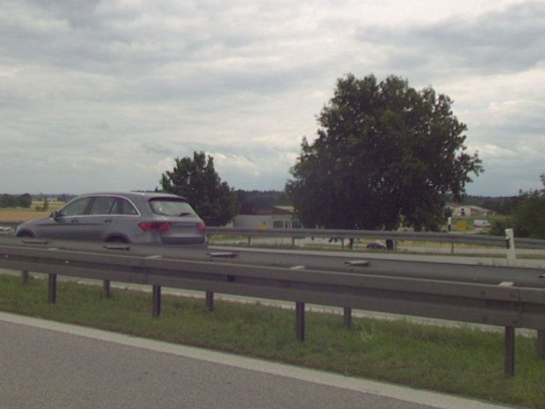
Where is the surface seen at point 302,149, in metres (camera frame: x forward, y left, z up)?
(43.07, -1.74, 3.20)

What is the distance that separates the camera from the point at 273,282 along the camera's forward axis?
6851 millimetres

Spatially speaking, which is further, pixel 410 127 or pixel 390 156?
pixel 410 127

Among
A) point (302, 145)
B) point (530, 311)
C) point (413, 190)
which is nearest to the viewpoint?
point (530, 311)

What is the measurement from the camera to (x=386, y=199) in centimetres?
4075

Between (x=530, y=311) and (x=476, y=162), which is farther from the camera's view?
(x=476, y=162)

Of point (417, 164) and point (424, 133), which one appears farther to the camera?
point (424, 133)

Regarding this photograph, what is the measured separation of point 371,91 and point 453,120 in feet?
15.5

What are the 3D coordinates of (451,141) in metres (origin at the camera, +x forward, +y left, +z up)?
(39.92, -9.61, 3.32)

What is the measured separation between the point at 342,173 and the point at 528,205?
100 ft

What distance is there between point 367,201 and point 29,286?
31.4m

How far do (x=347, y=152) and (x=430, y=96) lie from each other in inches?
249

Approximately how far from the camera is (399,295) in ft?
20.0

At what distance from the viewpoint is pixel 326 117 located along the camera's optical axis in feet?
136

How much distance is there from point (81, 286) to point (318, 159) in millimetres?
31164

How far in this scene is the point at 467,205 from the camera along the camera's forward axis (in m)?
43.2

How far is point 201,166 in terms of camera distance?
66.3 metres

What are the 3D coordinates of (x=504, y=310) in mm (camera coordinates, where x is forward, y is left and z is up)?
(5623, -1734, -767)

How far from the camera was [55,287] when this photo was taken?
11.4 meters

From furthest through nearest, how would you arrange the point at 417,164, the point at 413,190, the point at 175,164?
1. the point at 175,164
2. the point at 413,190
3. the point at 417,164

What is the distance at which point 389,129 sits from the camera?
124 feet

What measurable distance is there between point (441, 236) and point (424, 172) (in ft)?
39.3

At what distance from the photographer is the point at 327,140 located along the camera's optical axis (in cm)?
4228
